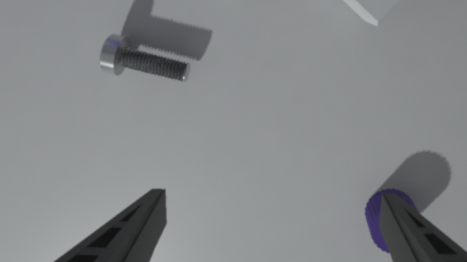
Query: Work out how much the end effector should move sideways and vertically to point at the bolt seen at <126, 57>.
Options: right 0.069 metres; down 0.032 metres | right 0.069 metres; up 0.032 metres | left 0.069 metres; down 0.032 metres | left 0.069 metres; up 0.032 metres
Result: left 0.069 metres; up 0.032 metres
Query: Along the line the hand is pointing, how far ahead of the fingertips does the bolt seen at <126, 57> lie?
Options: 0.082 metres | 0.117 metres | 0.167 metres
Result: 0.082 metres
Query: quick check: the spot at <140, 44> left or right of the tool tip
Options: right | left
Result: left
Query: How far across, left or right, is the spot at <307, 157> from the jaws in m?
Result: right 0.017 metres
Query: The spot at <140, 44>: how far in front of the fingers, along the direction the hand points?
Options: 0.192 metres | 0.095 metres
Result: 0.095 metres
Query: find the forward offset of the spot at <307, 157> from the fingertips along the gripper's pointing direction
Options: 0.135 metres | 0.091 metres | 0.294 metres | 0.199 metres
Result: 0.091 metres
